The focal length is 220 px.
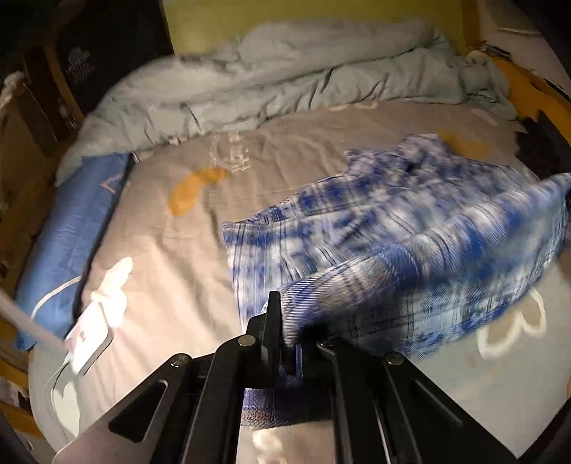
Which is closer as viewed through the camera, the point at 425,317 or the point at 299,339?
the point at 299,339

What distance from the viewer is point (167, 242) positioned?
31.6cm

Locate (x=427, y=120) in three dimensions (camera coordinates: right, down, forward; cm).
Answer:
(35.1, -29.7, 40.1)

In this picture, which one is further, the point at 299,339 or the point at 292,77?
the point at 292,77

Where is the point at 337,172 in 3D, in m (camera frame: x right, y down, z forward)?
(0.087, -0.114, 0.353)

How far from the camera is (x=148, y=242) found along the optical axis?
1.063ft

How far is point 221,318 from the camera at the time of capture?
0.728 ft

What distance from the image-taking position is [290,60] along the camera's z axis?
1.319ft

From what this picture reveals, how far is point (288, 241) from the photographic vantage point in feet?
0.826

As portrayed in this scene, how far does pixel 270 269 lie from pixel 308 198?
0.392ft

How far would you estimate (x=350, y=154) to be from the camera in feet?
1.092

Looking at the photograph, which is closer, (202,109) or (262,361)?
(262,361)

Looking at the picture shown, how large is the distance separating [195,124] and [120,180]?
0.889 feet

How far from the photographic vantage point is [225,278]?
0.253 metres

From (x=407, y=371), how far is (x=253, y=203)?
310 millimetres

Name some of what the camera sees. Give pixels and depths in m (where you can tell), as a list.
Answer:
- long blue pillow (71, 235)
- blue-and-white plaid flannel shirt (410, 250)
- grey printed bedsheet (285, 157): 0.408 m

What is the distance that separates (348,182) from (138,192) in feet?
1.615

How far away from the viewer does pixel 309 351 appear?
0.251 ft
